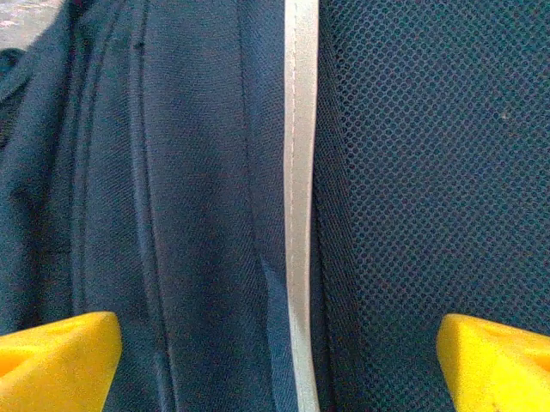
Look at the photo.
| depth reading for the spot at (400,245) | 9.6 cm |
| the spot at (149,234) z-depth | 10.9 cm |
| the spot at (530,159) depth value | 9.4 cm |
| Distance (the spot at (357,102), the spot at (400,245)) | 4.3 cm |
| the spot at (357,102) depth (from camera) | 9.8 cm |
